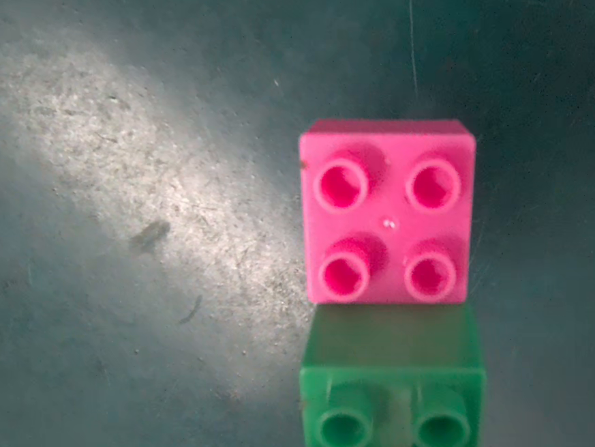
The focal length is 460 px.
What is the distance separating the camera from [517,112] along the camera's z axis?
168 mm

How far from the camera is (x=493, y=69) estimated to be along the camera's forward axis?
16.5 centimetres

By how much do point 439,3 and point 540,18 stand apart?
0.125ft

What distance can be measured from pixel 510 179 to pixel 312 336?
0.128 m

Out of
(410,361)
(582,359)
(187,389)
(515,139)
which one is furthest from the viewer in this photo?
(187,389)

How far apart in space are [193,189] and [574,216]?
0.159m

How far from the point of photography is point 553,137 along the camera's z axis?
16.8cm

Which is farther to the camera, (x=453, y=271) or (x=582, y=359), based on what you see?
(x=582, y=359)

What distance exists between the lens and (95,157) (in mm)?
202

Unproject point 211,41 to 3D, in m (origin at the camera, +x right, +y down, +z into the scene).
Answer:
(-0.031, -0.064, 0.181)

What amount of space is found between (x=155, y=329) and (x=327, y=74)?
132 millimetres

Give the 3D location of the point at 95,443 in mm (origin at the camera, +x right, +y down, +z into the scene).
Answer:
(-98, 102, 247)

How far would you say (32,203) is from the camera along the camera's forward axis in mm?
212

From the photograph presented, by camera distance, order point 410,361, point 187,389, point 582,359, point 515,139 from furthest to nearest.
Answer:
point 187,389
point 582,359
point 515,139
point 410,361

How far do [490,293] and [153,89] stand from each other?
159 mm

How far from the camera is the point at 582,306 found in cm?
18.5

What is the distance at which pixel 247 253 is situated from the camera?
0.668ft

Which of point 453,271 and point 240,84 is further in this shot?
point 240,84

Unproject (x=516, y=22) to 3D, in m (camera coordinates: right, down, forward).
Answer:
(0.081, -0.070, 0.159)

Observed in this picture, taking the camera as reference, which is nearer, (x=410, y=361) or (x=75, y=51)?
(x=410, y=361)

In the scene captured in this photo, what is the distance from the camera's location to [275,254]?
202 mm

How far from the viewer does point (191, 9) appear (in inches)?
7.03

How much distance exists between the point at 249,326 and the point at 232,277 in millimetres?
23
